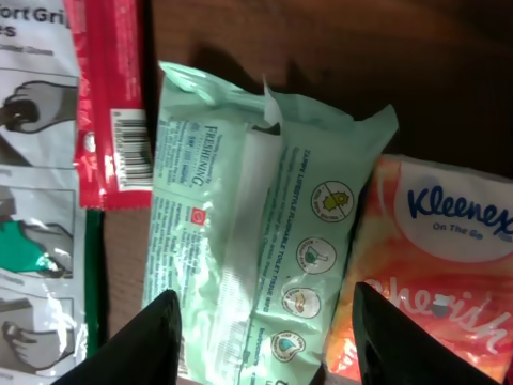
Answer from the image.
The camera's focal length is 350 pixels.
The lateral shift required before the jaws line up with the orange Kleenex pack at pixel (457,241) is 5.6 centimetres right.
Relative to the jaws and in their own frame, the pale green wipes pack at pixel (255,193) is 0.1 centimetres left, 2.5 centimetres up and 2.8 centimetres forward.
Aiming the end effector at the orange Kleenex pack at pixel (457,241) requires, in the camera image, a move up.
